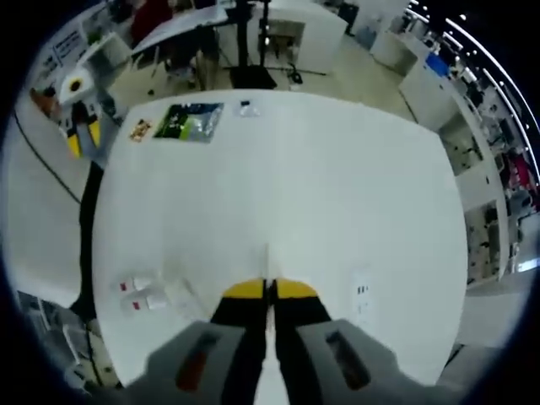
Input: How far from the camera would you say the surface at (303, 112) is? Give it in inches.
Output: 15.0 in
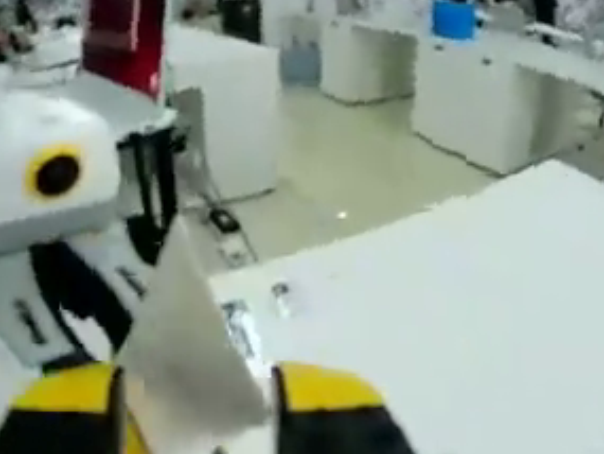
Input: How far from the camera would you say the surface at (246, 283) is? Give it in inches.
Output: 21.6 in
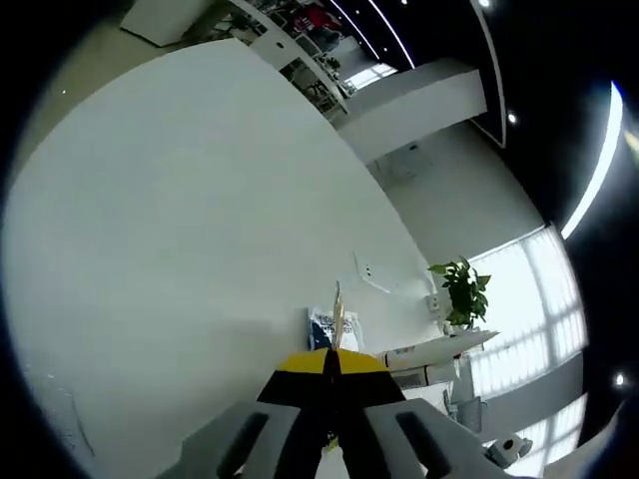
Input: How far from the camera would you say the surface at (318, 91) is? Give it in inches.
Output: 108.0 in
